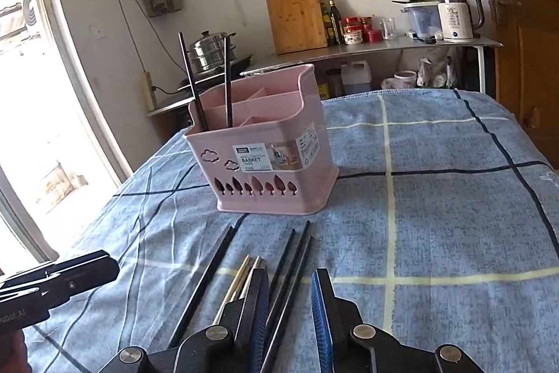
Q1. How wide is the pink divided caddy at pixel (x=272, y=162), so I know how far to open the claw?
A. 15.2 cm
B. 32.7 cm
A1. A. 15.2 cm

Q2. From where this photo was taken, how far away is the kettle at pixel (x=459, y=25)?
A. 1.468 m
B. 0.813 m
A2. B. 0.813 m

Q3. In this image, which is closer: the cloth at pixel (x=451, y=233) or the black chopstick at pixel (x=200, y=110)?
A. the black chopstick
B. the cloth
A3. B. the cloth

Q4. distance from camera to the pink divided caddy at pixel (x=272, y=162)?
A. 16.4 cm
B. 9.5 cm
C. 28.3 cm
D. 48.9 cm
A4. C. 28.3 cm

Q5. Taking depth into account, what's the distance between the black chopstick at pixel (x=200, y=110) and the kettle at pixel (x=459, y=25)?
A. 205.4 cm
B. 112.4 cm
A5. B. 112.4 cm

